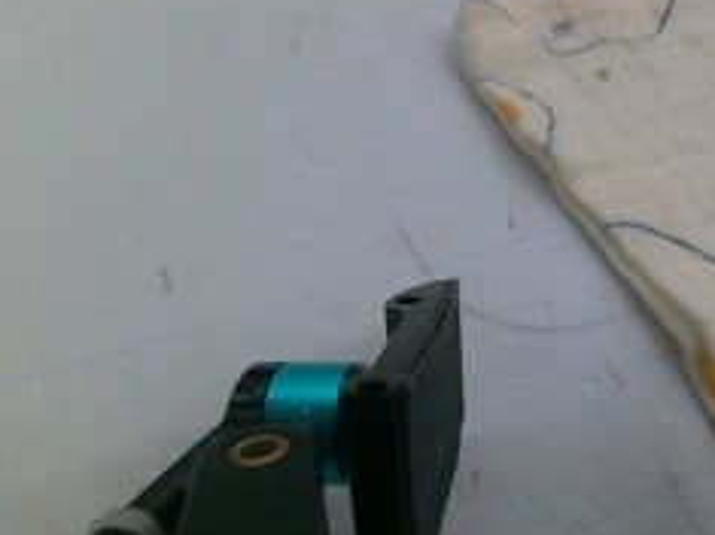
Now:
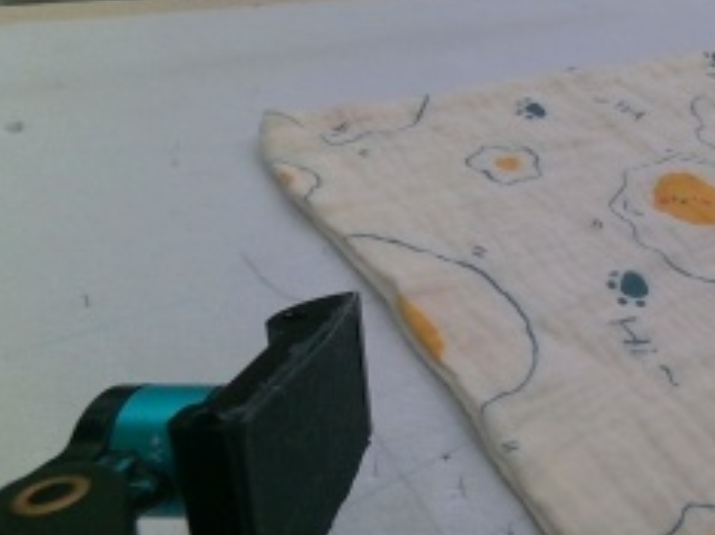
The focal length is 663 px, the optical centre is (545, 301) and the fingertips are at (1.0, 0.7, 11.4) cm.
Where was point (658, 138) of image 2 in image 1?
out of view
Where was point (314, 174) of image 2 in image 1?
[542, 105]
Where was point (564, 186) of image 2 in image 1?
out of view
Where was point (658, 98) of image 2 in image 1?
out of view
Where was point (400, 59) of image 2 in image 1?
out of view
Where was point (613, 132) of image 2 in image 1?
out of view
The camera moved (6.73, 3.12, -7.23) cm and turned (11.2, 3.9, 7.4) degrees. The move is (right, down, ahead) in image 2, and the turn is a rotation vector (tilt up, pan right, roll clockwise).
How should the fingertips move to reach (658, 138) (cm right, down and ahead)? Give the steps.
Same point in image 1: out of view, so can't triangulate
Estimated depth ≈ 31.0 cm
Right of the camera = (x - centre x) · depth / focal length = (658 - 545) · 31.0 / 663 = 5.3 cm
Down from the camera = (y - centre y) · depth / focal length = (138 - 301) · 31.0 / 663 = -7.6 cm
From the fingertips = (right, down, depth) - fingertips = (5.3, -7.6, 31.0) - (1.0, 0.7, 11.4) = (4.3, -8.3, 19.6) cm
Would the fingertips close on that exact spot? no
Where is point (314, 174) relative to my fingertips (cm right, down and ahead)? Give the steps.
Same point in image 1: (542, 105)
Lens distortion: small
Corrected for the turn = (542, 105) rotated by (-11.2, -3.9, -7.4) degrees = (481, 244)
Shift in x = 481 - 314 = 167 px
Pixels from centre = 481 - 545 = -64 px
Depth = (focal length · move right - pixels from centre · move ahead) / shift = (663 · 6.73 - (-64) · (-7.23)) / 167 = (4461.99 - 462.72) / 167 = 3999.27 / 167 = 23.9 cm
Right of the camera = (x - centre x) · depth / focal length = (314 - 545) · 23.9 / 663 = -8.3 cm
Down from the camera = (y - centre y) · depth / focal length = (174 - 301) · 23.9 / 663 = -4.6 cm
From the fingertips = (right, down, depth) - fingertips = (-8.3, -4.6, 23.9) - (1.0, 0.7, 11.4) = (-9.3, -5.3, 12.5) cm
Would the fingertips close on that exact spot? no
